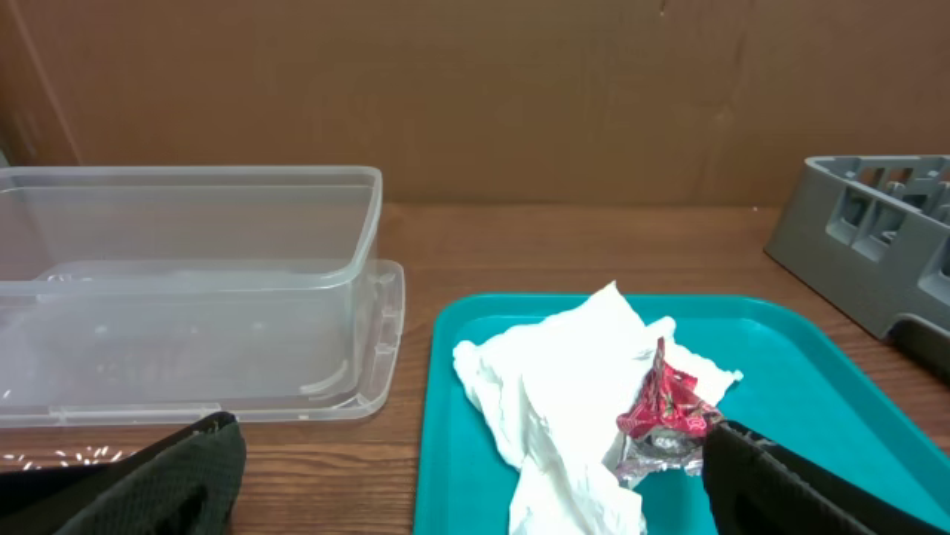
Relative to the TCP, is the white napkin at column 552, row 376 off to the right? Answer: yes
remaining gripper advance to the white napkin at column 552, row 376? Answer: 0.180m
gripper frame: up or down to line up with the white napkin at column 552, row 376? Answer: down
